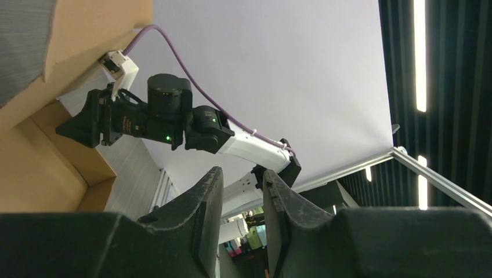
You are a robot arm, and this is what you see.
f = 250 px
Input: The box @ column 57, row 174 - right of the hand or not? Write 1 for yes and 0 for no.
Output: 0
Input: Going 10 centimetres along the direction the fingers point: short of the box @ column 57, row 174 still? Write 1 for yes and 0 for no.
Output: 1
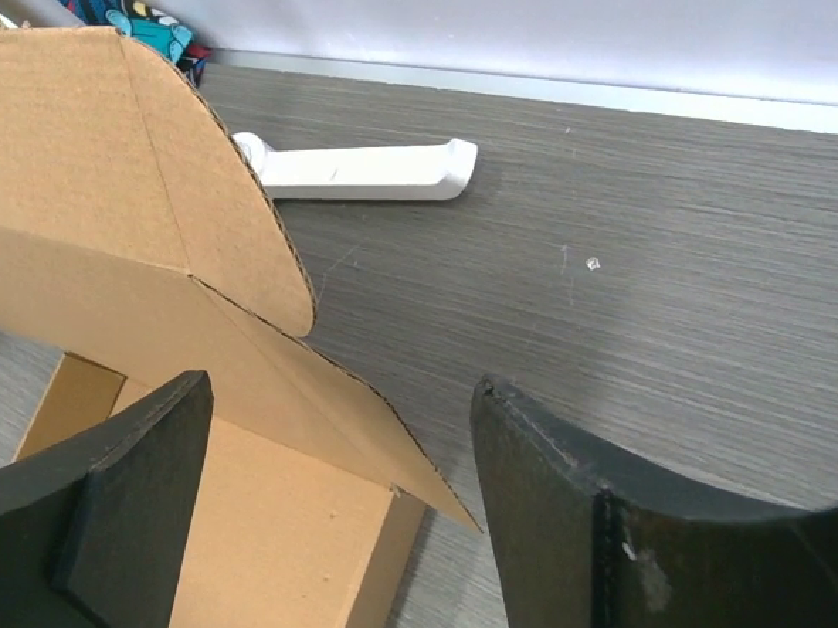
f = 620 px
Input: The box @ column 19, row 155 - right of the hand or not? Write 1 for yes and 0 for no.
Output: 0
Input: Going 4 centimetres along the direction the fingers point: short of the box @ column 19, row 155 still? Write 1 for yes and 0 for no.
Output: 1
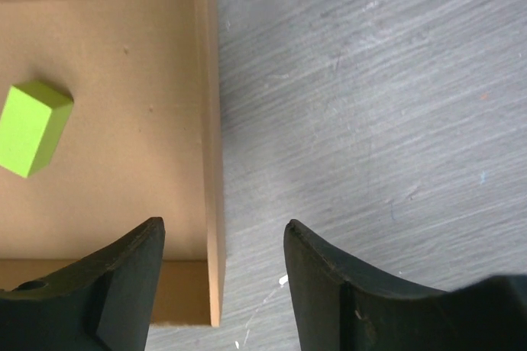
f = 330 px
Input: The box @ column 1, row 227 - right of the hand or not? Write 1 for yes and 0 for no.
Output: 0
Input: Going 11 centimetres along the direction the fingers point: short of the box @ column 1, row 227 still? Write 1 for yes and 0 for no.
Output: 0
